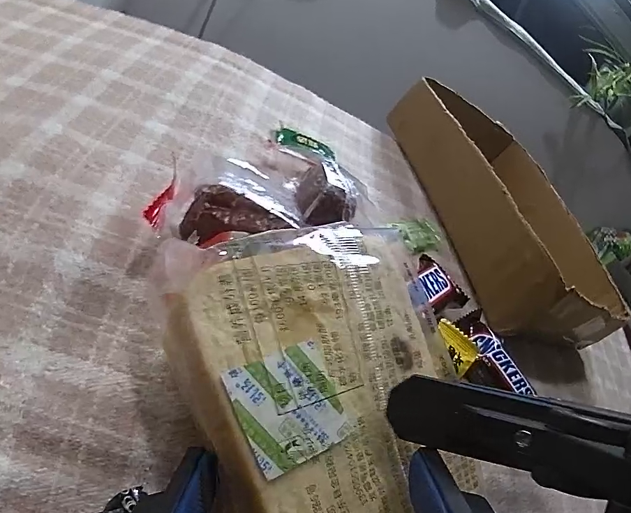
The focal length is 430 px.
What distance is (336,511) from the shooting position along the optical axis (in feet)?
0.308

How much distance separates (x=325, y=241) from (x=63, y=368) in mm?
91

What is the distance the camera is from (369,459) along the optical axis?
104 mm

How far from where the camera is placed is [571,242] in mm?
378

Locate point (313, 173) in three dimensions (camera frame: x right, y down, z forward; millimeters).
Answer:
(-1, -46, 233)

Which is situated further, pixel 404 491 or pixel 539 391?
pixel 539 391

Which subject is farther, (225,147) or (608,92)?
(608,92)

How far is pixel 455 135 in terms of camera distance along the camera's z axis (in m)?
0.315

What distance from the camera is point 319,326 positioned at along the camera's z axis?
11.4cm

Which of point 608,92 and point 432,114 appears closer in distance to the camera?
point 432,114

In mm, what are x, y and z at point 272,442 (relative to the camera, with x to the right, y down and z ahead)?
(-10, 44, 95)

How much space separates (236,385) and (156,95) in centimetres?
21.2

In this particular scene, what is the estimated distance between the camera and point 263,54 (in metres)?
0.699

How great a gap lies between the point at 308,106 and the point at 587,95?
1.912 ft

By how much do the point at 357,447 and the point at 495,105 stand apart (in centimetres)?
79.3

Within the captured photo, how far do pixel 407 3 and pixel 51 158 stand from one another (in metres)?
0.654

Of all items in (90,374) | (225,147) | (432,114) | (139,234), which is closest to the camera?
(90,374)

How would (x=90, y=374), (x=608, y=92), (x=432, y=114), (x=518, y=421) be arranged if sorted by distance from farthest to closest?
(x=608, y=92), (x=432, y=114), (x=90, y=374), (x=518, y=421)

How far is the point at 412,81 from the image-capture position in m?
0.723

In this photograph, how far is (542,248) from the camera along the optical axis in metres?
0.239

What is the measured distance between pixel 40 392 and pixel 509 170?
0.484 meters

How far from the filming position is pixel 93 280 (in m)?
0.142

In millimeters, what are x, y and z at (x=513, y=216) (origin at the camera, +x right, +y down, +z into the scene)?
(127, -30, 259)
